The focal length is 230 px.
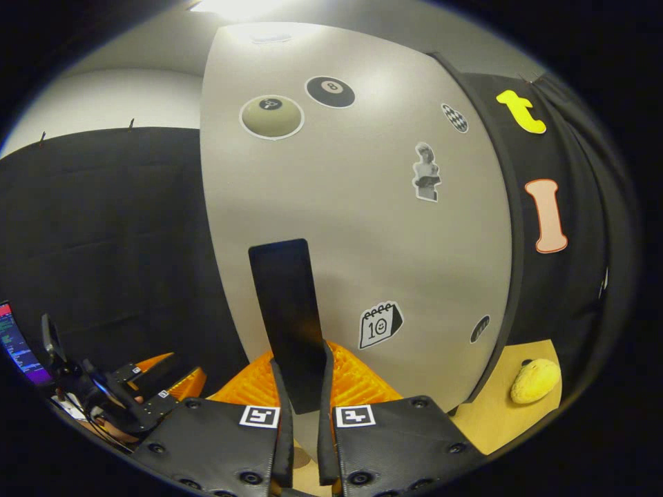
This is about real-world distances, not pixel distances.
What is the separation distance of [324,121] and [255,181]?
0.250ft

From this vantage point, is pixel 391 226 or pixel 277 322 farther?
pixel 391 226

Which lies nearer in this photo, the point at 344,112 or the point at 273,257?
the point at 273,257

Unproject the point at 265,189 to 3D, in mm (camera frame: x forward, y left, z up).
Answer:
(128, 40, 42)

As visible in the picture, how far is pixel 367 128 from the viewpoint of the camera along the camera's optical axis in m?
0.15

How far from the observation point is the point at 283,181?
132mm

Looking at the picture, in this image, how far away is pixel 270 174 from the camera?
0.423 feet

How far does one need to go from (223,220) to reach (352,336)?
12.7cm

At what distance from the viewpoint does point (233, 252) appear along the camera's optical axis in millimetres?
121

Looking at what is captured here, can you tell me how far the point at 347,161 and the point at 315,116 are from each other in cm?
4.8

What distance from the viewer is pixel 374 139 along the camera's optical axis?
0.505 feet

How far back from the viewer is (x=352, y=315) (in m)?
0.15

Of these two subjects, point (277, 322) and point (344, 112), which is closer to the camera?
point (277, 322)

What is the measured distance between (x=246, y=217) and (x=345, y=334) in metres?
0.12

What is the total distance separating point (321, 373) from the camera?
0.355ft

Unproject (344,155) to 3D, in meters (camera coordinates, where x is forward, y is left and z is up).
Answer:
(0.145, -0.011, 0.075)

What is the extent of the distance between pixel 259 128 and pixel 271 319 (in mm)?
138

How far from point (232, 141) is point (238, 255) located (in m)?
0.09

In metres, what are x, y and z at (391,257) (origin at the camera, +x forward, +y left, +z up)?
(0.159, -0.045, -0.007)

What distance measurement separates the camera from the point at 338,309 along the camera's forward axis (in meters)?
0.15

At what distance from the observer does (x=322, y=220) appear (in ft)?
0.46
